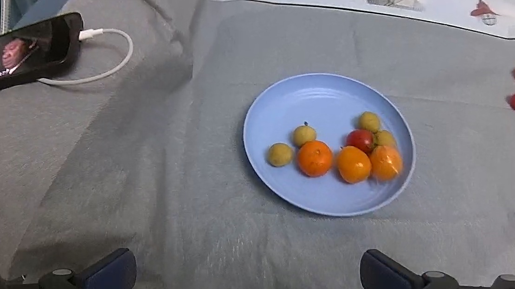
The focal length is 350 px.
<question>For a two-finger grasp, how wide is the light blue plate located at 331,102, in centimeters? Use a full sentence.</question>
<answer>Measured across, the light blue plate located at 331,102 comes to 19.6 cm.</answer>
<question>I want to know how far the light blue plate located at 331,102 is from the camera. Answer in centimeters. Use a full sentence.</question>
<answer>The depth of the light blue plate located at 331,102 is 41.9 cm.</answer>
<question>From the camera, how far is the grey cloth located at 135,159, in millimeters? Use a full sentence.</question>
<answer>The grey cloth located at 135,159 lies at roughly 318 mm from the camera.</answer>
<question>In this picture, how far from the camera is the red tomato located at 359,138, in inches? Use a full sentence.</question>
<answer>In this image, the depth of the red tomato located at 359,138 is roughly 14.5 in.</answer>
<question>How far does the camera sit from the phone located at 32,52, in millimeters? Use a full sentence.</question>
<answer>The phone located at 32,52 appears at a camera distance of 251 mm.</answer>
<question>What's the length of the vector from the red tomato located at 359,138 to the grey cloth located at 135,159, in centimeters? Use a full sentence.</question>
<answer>The estimated distance from the grey cloth located at 135,159 to the red tomato located at 359,138 is 23.7 cm.</answer>
